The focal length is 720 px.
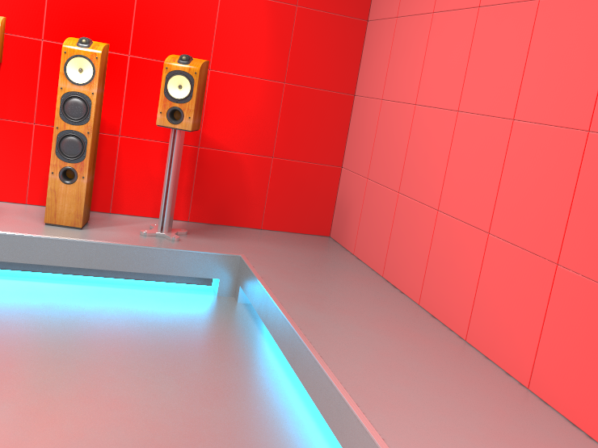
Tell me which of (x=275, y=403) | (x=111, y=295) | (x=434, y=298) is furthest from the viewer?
(x=111, y=295)

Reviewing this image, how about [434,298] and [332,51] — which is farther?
[332,51]

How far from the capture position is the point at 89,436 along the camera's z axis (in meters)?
2.37

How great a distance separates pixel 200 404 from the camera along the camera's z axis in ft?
8.93

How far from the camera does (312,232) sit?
5026 millimetres

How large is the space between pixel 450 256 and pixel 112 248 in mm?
1794

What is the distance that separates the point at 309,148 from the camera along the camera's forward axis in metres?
4.89

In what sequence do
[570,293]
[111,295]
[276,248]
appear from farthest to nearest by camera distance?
[276,248], [111,295], [570,293]

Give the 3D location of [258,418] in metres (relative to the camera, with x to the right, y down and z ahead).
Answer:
(-0.15, 0.73, 2.69)

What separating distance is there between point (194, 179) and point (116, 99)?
27.4 inches

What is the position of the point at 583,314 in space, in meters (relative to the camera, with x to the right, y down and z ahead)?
(0.99, 0.32, 2.47)

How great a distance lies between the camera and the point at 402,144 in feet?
13.3

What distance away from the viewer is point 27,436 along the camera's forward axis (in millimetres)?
2314

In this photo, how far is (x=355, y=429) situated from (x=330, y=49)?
10.2 feet

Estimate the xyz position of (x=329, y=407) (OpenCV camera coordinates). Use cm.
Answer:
(11, 64, 250)

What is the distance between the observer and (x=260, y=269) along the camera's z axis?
12.7 ft

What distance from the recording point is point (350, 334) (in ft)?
9.93

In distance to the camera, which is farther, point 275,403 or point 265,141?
point 265,141

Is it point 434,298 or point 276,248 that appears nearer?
point 434,298

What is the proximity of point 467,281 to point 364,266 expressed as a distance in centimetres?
115

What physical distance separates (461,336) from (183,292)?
5.36 feet

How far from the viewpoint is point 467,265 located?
324 cm

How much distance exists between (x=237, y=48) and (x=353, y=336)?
2.35 meters
